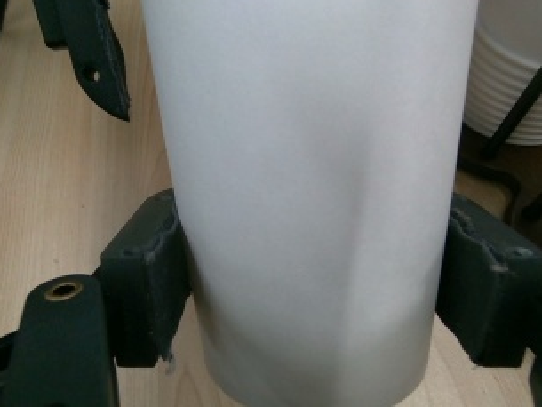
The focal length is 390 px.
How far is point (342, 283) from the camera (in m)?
0.069
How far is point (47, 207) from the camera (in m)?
0.224
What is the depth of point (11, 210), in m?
0.225
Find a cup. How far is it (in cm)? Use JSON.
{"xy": [315, 185], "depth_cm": 6.2}
